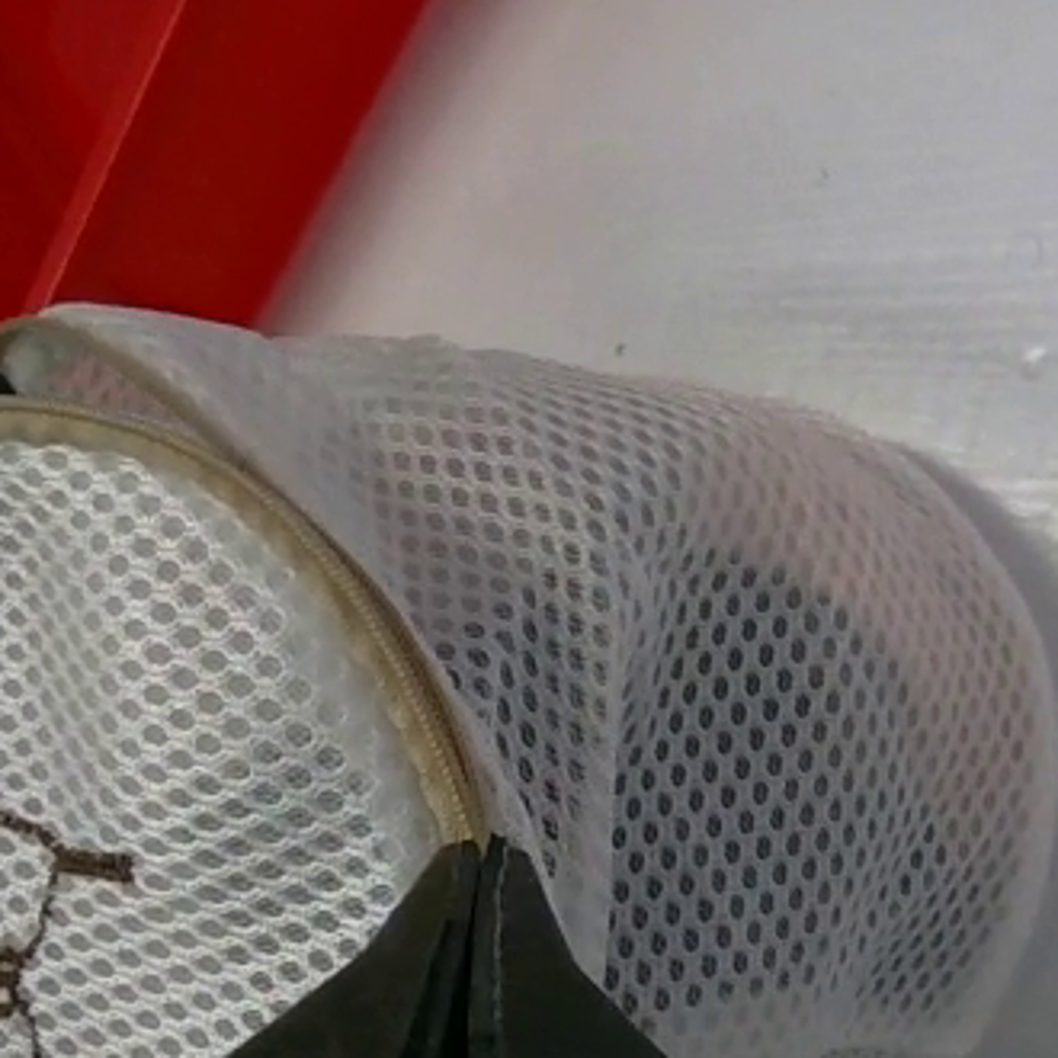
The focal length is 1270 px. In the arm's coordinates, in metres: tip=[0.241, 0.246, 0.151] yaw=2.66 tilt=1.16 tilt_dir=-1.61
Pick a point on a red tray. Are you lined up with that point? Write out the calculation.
Red tray: pixel (123, 133)
Going straight down, the gripper lands at: (817, 871)
Offset right in the image ≈ -0.202 m
Offset up in the image ≈ 0.200 m
Image right, in the arm's axes = (cos(yaw), sin(yaw)) = (cos(2.66), sin(2.66)) = (-0.886, 0.463)
Image up, in the arm's axes = (-sin(yaw), cos(yaw)) = (-0.463, -0.886)
Move = offset right × image right + offset up × image up = -0.202 × (-0.886, 0.463) + 0.200 × (-0.463, -0.886) = (0.086, -0.271) m
New position = tip + move = (0.241, 0.246) + (0.086, -0.271) = (0.327, -0.025) m
Distance to move = √(0.086² + (-0.271)²) = 0.284 m
Lined up (within 0.02 m)? 0.284 ≥ 0.02, so no
